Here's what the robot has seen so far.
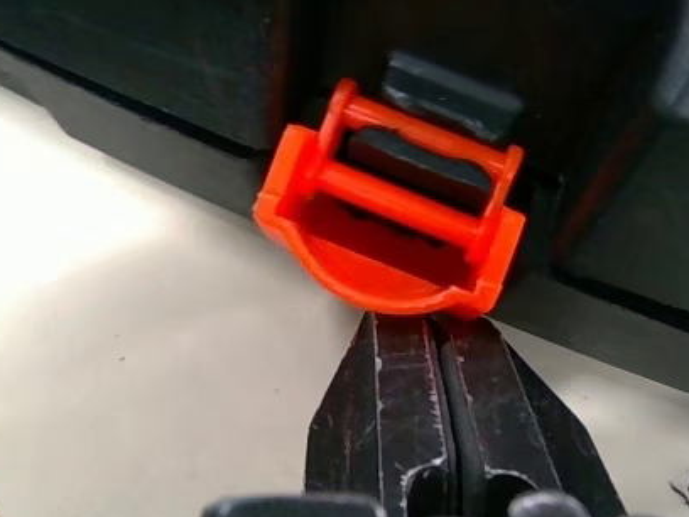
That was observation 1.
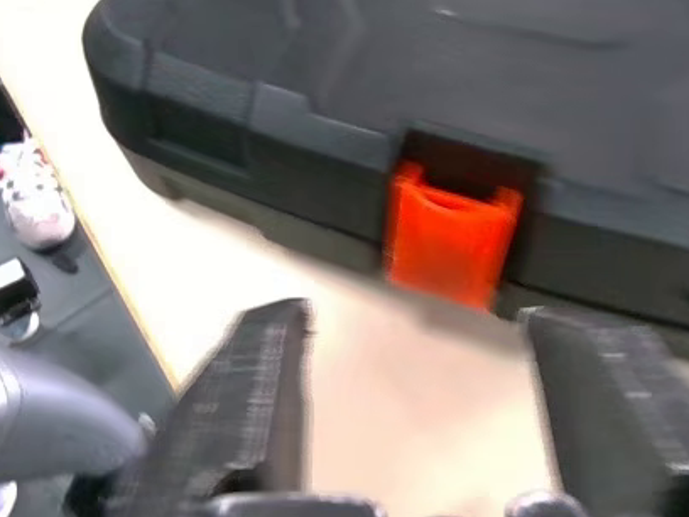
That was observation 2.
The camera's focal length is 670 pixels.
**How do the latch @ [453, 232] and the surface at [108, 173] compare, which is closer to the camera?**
the latch @ [453, 232]

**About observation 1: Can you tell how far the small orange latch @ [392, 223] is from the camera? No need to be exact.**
approx. 8 cm

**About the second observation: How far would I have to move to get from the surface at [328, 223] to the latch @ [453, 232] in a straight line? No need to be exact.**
approx. 4 cm

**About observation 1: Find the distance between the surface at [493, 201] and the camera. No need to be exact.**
approx. 7 cm

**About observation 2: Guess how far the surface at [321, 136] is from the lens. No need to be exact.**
approx. 17 cm

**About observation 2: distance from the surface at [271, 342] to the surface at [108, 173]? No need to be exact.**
approx. 17 cm

